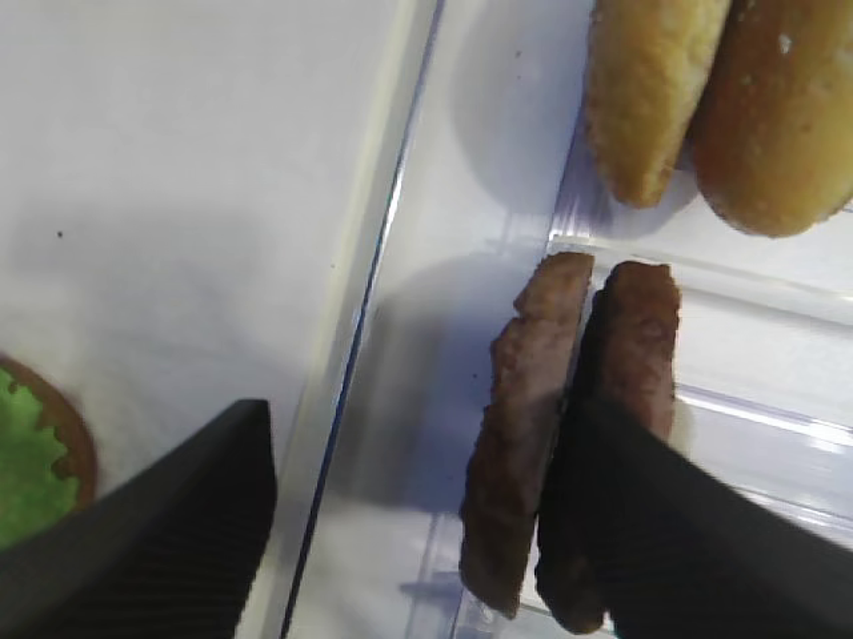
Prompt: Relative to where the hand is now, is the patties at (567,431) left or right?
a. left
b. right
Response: b

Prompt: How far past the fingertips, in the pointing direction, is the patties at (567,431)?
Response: 10 millimetres

